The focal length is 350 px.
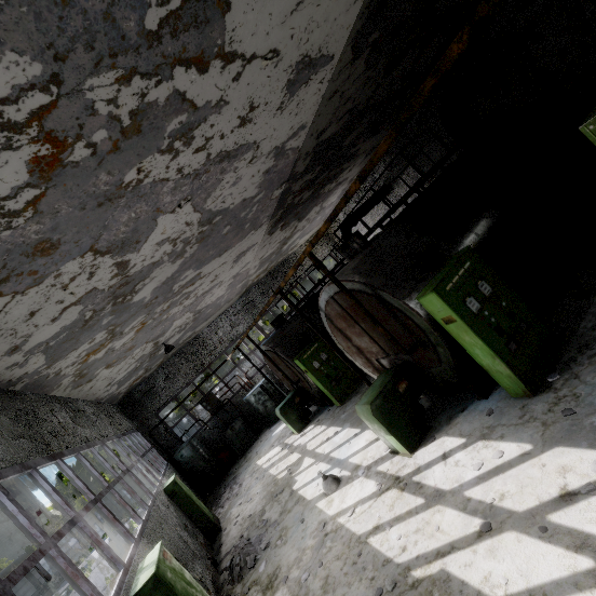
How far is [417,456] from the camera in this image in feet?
22.8

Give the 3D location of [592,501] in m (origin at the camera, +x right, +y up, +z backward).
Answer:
(3.26, -2.27, -3.92)

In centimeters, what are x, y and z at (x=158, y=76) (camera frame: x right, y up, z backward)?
(-165, 259, -408)

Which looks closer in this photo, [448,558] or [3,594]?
[3,594]

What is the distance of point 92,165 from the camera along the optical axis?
4.30 metres

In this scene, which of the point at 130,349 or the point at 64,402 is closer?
the point at 64,402

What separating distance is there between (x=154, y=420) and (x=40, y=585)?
115 feet

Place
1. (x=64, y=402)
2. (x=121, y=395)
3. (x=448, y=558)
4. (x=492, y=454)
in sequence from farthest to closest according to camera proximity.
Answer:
1. (x=121, y=395)
2. (x=64, y=402)
3. (x=492, y=454)
4. (x=448, y=558)

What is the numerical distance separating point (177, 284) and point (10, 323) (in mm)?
5256

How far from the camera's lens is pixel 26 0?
260 cm

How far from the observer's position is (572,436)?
4.77 m

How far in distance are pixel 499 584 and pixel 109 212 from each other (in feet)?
23.1

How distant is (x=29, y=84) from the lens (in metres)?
3.04

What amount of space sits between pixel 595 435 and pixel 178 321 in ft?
43.7

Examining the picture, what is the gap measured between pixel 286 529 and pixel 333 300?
585cm

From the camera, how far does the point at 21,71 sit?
291cm

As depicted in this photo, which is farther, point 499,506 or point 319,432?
point 319,432

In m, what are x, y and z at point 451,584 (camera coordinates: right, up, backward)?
(1.91, -3.58, -4.27)

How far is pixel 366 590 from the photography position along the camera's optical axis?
514cm

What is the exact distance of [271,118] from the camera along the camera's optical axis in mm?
7030

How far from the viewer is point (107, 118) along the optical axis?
13.0 feet

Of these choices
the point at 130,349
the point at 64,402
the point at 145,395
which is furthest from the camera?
the point at 145,395

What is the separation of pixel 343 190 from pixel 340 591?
62.5ft
